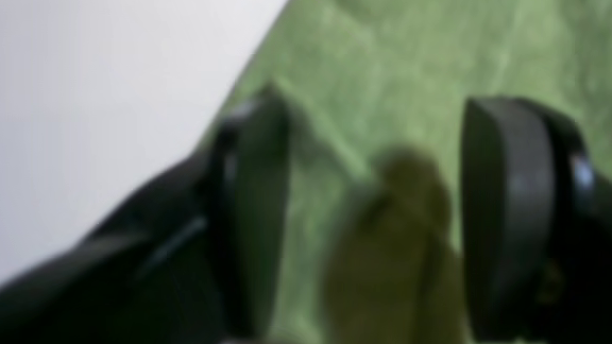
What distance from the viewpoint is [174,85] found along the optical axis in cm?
13.0

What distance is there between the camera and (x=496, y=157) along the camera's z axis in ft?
0.283

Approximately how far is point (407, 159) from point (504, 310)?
50 millimetres

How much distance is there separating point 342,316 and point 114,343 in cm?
6.7

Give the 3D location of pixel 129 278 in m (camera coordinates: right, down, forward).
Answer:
(-0.021, 0.013, 0.074)

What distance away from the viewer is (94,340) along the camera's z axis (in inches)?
2.66

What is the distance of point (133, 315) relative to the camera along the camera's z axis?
2.94 inches

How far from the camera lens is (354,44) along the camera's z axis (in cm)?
13.2

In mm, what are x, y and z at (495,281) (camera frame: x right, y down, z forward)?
(29, 17, 86)

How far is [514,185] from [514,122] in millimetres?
11

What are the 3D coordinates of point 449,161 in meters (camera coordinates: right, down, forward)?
(0.034, -0.002, 0.131)

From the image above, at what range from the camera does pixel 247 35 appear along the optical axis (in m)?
0.131

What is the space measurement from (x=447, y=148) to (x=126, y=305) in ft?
0.271

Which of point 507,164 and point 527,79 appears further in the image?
point 527,79

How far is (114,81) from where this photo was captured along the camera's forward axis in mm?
129

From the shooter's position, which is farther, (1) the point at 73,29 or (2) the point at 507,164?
(1) the point at 73,29

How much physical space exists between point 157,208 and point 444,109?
0.241ft

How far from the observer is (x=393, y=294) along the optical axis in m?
0.130

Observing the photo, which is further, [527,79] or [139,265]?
[527,79]

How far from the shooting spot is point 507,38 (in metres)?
0.134

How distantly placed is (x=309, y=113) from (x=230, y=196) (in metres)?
0.049
